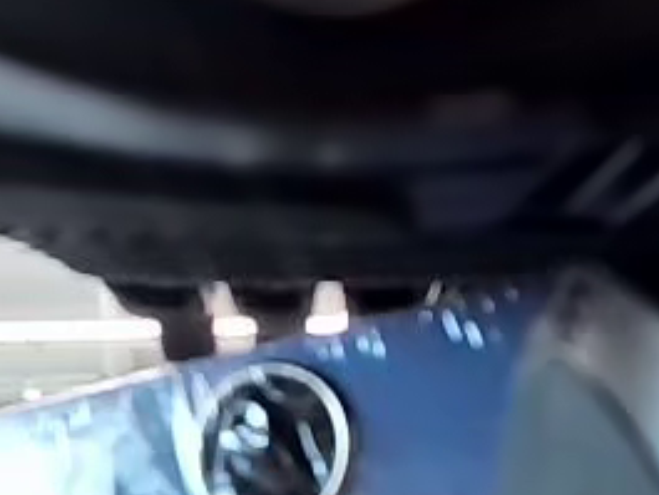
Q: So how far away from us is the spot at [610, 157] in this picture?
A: 2.1 inches
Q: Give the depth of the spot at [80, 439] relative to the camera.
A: 4.4 inches
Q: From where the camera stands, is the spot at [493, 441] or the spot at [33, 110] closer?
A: the spot at [33, 110]
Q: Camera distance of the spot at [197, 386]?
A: 4.1 inches
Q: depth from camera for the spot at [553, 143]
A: 2.1 inches
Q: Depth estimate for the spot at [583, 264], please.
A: 2.4 inches
